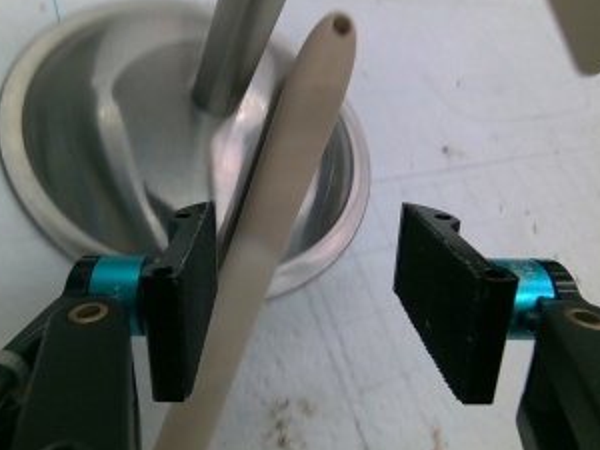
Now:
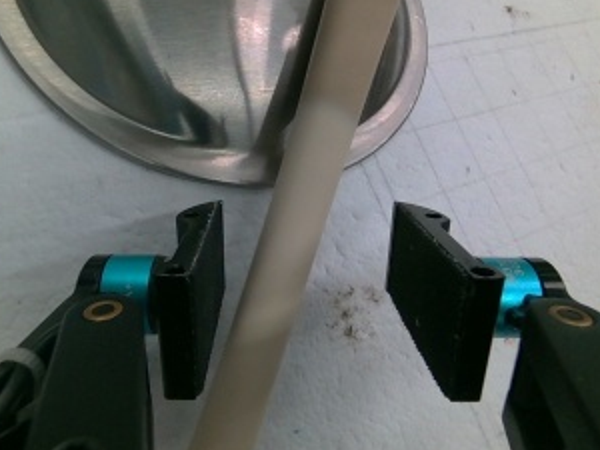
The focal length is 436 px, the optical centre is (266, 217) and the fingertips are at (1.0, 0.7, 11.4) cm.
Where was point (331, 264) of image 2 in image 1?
[271, 377]
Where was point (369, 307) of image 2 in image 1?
[302, 418]
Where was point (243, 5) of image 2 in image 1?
[213, 151]
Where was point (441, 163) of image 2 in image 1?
[377, 286]
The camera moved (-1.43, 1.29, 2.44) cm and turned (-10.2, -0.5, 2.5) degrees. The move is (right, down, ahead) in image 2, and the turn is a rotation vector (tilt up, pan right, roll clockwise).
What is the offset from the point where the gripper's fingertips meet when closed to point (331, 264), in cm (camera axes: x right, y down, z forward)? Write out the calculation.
Match in image 1: (271, 377)
Lens distortion: small
With the camera's turn undone = (271, 377) rotated by (10.2, 0.5, -2.5) degrees = (279, 293)
Disparity in x = 279 − 331 = -52 px
Pixels from centre = 279 − 266 = 13 px
Depth = (focal length × move right − pixels from centre × move ahead) / disparity = (436 × (-1.43) − 13 × 2.44) / (-52) = (-623.48 − 31.72) / (-52) = -655.2 / (-52) = 12.6 cm
Right of the camera = (x − centre x) × depth / focal length = (331 − 266) × 12.6 / 436 = 1.9 cm
Down from the camera = (y − centre y) × depth / focal length = (264 − 217) × 12.6 / 436 = 1.4 cm
Offset = (right, down, depth) − fingertips = (1.9, 1.4, 12.6) − (1.0, 0.7, 11.4) = (0.9, 0.7, 1.2) cm
Between the fingers? maybe
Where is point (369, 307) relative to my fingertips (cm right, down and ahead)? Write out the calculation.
Match in image 1: (302, 418)
Lens distortion: small
With the camera's turn undone = (302, 418) rotated by (10.2, 0.5, -2.5) degrees = (310, 329)
Disparity in x = 310 − 369 = -59 px
Pixels from centre = 310 − 266 = 44 px
Depth = (focal length × move right − pixels from centre × move ahead) / disparity = (436 × (-1.43) − 44 × 2.44) / (-59) = (-623.48 − 107.36) / (-59) = -730.84 / (-59) = 12.4 cm
Right of the camera = (x − centre x) × depth / focal length = (369 − 266) × 12.4 / 436 = 2.9 cm
Down from the camera = (y − centre y) × depth / focal length = (307 − 217) × 12.4 / 436 = 2.6 cm
Offset = (right, down, depth) − fingertips = (2.9, 2.6, 12.4) − (1.0, 0.7, 11.4) = (1.9, 1.9, 1.0) cm
Between the fingers? no
